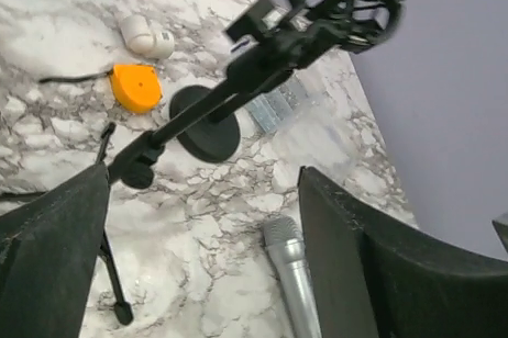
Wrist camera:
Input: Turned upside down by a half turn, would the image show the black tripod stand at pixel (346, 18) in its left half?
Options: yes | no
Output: yes
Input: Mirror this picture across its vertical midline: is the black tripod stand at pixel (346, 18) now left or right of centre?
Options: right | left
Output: left
